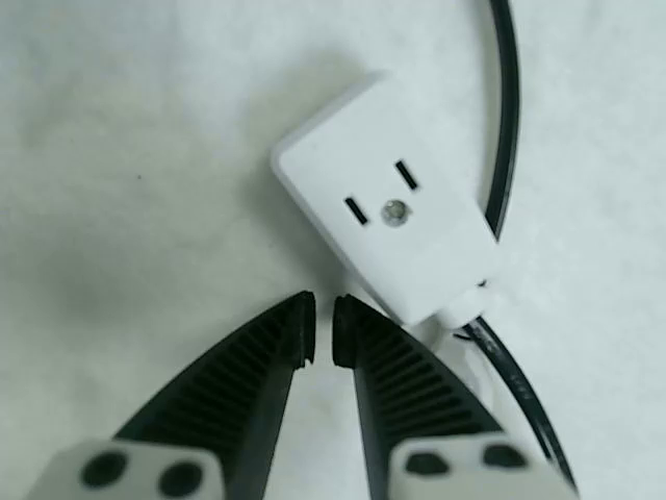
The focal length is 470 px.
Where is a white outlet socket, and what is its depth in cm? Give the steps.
Location: (390, 214)
Edge pixels: (338, 255), (445, 177)
Apparent size = sqrt((445 - 338)^2 + (255 - 177)^2) = 132 px
Physical size: about 3.0 cm
Depth = focal length * physical size / apparent size = 470 * 3.0 / 132 = 10.7 cm
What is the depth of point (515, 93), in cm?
11.7
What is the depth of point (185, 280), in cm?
13.2
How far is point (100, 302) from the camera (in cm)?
13.4
